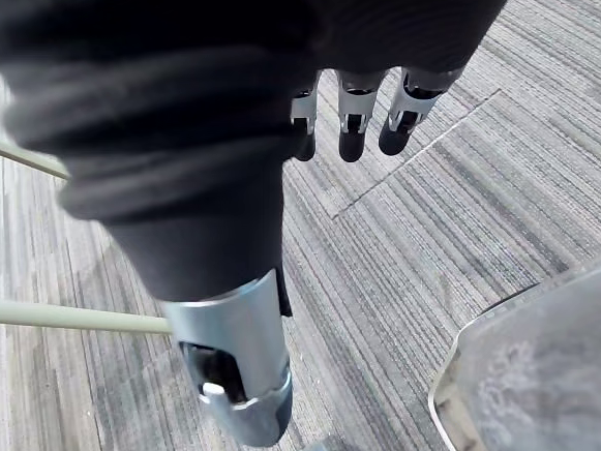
depth to point x=448, y=332 (millimetres): 400
point x=279, y=280 distance to camera (millimetres): 67
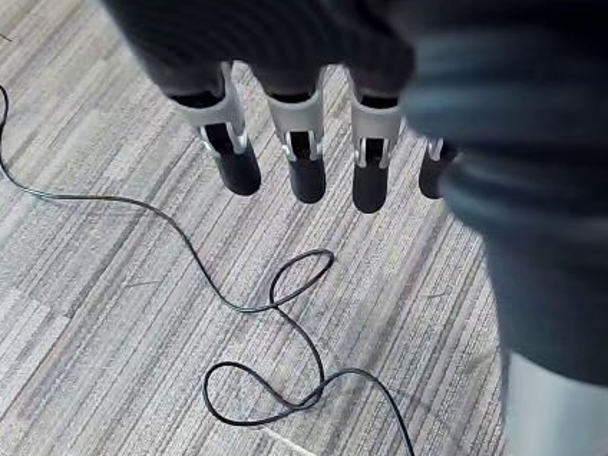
depth to point x=422, y=392 (millimetres): 510
point x=22, y=254 distance to camera (millimetres): 769
